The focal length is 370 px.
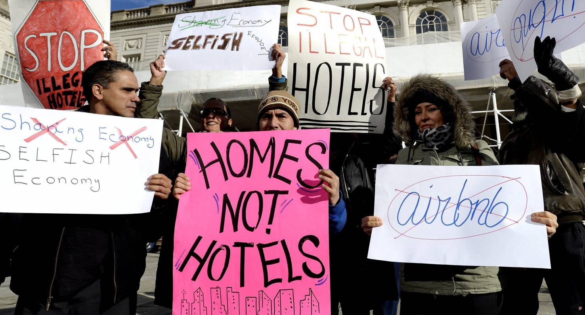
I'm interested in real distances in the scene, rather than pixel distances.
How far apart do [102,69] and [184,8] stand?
25.9 metres

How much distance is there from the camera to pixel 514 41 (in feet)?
7.01

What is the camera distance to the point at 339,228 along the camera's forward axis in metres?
1.72

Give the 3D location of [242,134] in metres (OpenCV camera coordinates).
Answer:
(-0.23, -0.11, 1.78)

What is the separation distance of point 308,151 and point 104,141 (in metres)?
0.88

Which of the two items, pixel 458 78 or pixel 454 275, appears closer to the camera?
pixel 454 275

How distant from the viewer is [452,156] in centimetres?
176

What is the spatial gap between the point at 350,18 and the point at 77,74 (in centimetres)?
205

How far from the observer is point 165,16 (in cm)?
2408

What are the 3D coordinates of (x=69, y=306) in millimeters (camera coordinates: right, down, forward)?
(-854, 576, 1535)

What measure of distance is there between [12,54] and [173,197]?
85.6ft

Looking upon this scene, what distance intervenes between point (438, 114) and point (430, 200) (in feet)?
1.73

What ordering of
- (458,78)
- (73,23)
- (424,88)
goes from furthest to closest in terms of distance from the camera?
(458,78)
(73,23)
(424,88)

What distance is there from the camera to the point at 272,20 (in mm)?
3059

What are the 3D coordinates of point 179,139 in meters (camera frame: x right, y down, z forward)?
(-0.76, -0.13, 2.59)

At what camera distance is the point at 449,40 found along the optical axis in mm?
8313

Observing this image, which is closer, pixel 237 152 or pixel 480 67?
pixel 237 152

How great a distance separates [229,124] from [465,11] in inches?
787

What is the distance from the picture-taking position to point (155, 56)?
79.6 feet

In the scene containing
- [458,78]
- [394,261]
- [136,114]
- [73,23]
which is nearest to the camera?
[394,261]

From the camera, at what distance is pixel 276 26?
305 cm

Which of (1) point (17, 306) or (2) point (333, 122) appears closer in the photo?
(1) point (17, 306)

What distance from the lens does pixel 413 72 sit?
7.38 meters
